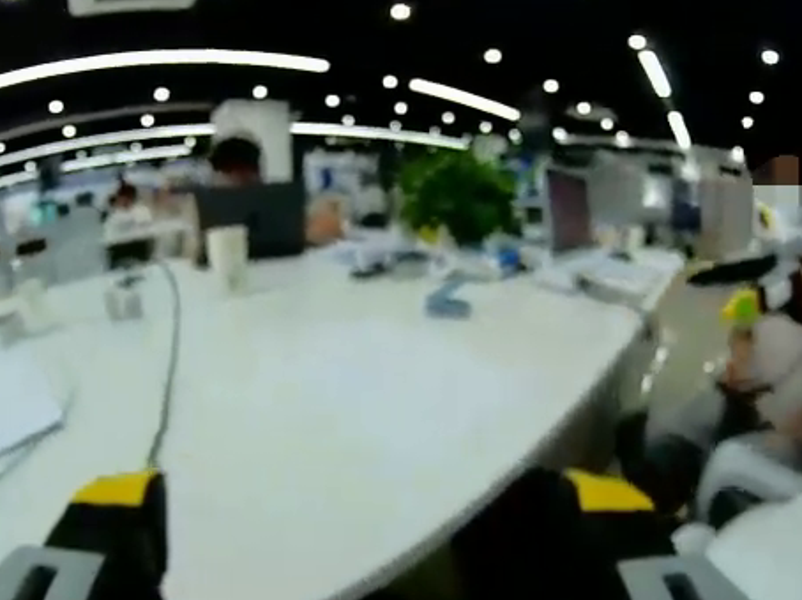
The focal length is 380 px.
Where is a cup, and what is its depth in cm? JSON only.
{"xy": [225, 242], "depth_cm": 67.0}
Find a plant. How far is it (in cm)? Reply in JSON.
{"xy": [456, 193], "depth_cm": 80.3}
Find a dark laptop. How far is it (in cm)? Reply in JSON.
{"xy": [267, 207], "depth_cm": 99.6}
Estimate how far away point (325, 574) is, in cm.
17.3
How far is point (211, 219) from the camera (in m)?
0.94
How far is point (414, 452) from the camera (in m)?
0.28
